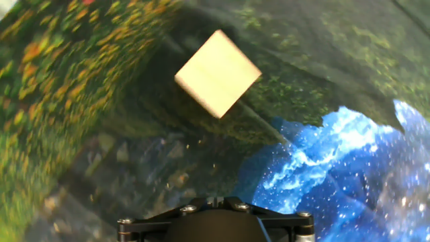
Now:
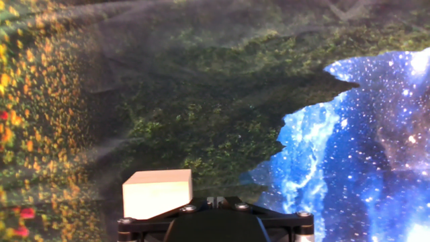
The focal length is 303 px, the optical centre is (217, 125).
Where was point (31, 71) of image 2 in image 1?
out of view
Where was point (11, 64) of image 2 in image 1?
out of view
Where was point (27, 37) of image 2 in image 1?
out of view
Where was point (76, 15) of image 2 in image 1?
out of view
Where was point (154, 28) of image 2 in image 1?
out of view
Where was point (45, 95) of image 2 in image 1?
out of view
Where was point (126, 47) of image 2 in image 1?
out of view
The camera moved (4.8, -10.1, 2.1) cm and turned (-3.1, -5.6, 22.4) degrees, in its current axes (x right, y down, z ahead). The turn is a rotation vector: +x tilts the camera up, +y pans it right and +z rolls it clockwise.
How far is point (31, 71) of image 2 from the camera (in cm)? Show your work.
In image 1: out of view, so can't triangulate
Estimated depth ~ 32.5 cm
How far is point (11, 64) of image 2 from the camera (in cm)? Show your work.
In image 1: out of view, so can't triangulate
Estimated depth ~ 32.2 cm
